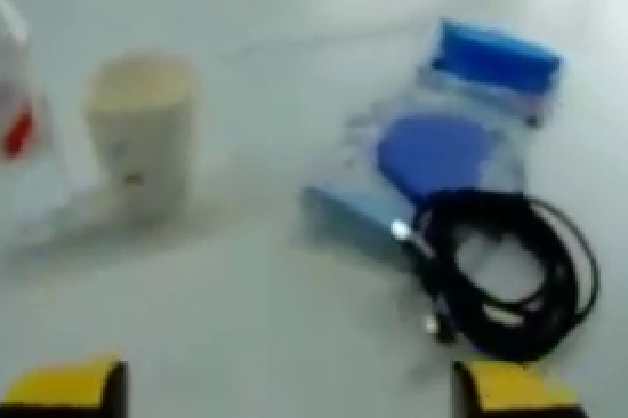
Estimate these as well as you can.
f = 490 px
Estimate the camera's range to the cup near (142, 92). Use centimetres. Format: JSON
=> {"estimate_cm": 24.8}
In the real world, how long is the cup near (142, 92) in centimetres? Format: JSON
=> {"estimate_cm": 9.9}
